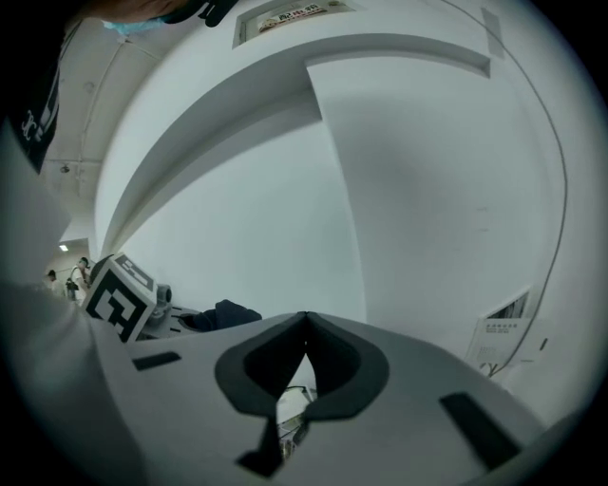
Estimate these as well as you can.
(1) distance camera the cloth at (223, 314)
In centimetres, please. No need to be exact. Digits only.
Solution: 17
(2) Looking at this photo, what's the depth of the spot at pixel (279, 128) in centimetres? No need to be exact. Digits only.
Solution: 37
(3) what depth is the spot at pixel (292, 173) at
In centimetres, please. No need to be exact. Digits only.
Solution: 38
(4) nearer the camera? the spot at pixel (351, 197) or the spot at pixel (327, 309)
Solution: spot at pixel (351, 197)
(5) Could you work out the distance between the cloth at (223, 314) and the spot at pixel (351, 197) in centimetres? No need to be exact. Digits only.
Solution: 29
(6) For this image, determine the depth of the spot at pixel (275, 266). In centimetres, please. No need to be exact. Digits only.
Solution: 43
